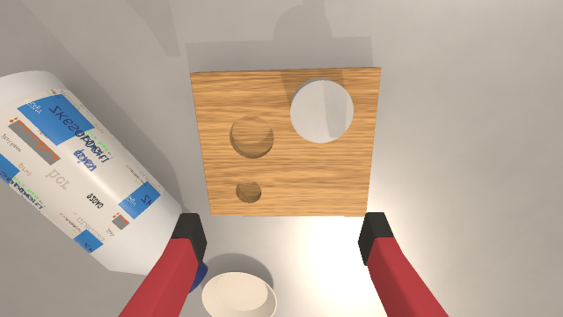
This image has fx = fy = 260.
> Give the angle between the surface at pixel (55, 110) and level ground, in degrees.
74
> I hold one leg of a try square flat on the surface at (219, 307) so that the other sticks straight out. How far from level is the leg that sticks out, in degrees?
41
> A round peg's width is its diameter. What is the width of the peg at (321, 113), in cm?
4.0
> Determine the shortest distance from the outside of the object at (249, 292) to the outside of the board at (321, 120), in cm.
6.8
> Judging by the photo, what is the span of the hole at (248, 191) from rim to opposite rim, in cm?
2.2
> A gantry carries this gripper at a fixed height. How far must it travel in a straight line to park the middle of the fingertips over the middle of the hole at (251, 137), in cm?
3.9
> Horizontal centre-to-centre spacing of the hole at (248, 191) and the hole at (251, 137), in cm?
4.7
